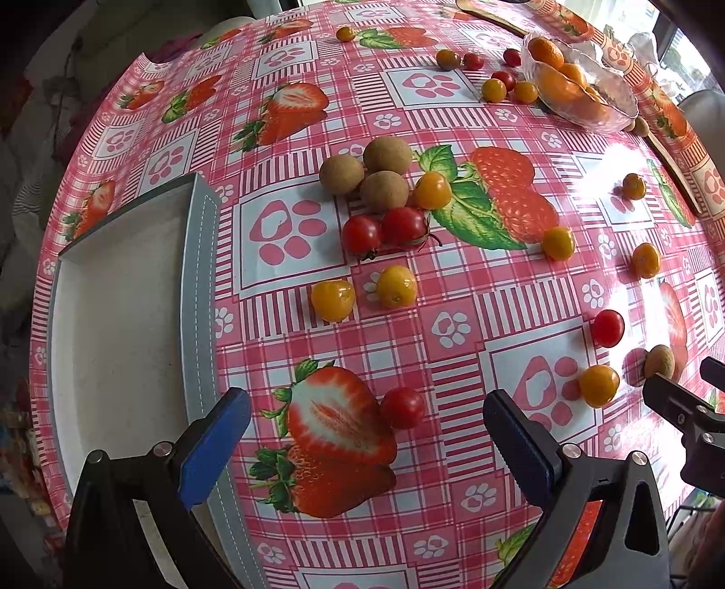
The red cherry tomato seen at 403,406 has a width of 0.02 metres.
